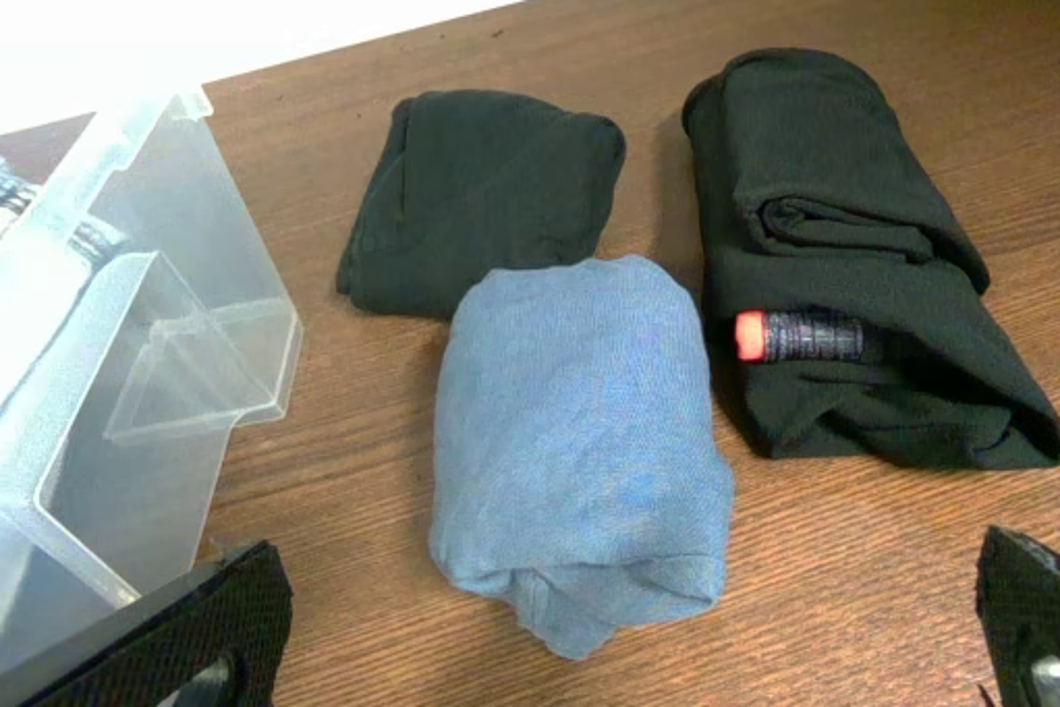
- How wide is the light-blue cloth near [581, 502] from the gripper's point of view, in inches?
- 3.6 in
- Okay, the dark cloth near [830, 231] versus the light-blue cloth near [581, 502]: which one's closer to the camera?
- The light-blue cloth
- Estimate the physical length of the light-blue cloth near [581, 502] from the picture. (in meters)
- 0.128 m
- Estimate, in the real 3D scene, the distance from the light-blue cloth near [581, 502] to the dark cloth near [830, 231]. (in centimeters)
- 14.7 cm
